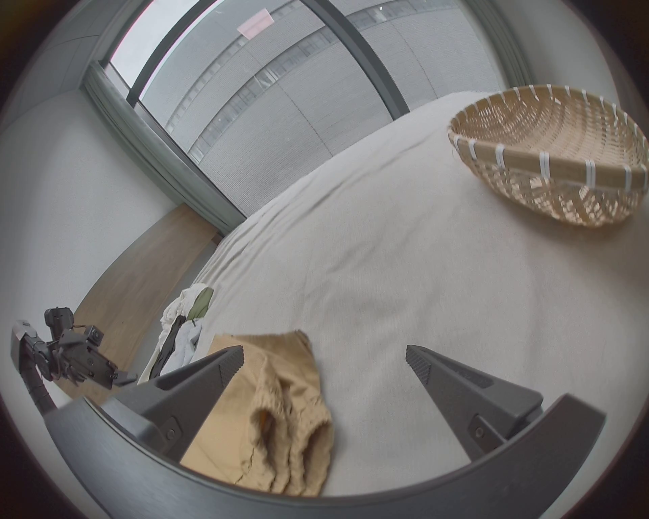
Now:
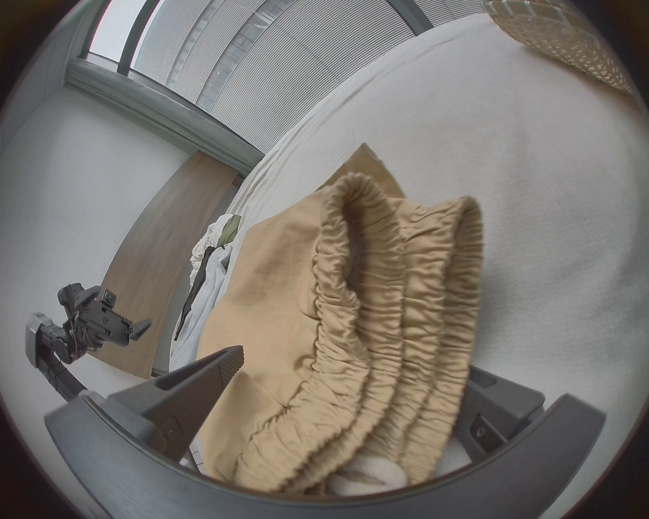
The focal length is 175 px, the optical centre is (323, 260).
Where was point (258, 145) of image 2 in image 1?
[241, 207]
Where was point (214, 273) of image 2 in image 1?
[183, 348]
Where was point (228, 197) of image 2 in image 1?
[204, 255]
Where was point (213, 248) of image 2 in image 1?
[184, 319]
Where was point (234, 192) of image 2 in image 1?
[210, 251]
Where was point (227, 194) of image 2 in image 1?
[204, 252]
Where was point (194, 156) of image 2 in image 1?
[179, 207]
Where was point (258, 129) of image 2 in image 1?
[242, 193]
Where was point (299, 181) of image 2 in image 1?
[263, 294]
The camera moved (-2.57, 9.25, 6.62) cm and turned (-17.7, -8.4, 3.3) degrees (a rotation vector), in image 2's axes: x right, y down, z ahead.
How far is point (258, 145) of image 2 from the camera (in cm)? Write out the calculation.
In image 1: (241, 207)
Lens distortion: too large to triangulate
Depth by eye ≈ 114.3 cm
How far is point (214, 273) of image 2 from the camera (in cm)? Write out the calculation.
In image 1: (183, 348)
Lens distortion: too large to triangulate
Depth by eye ≈ 40.7 cm
